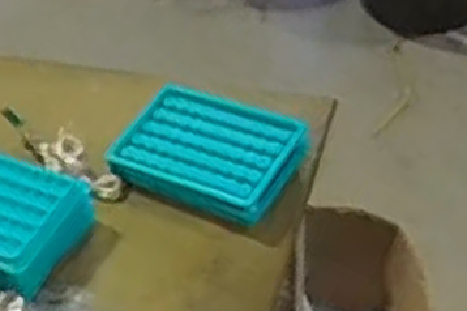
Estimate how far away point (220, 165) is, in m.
0.709
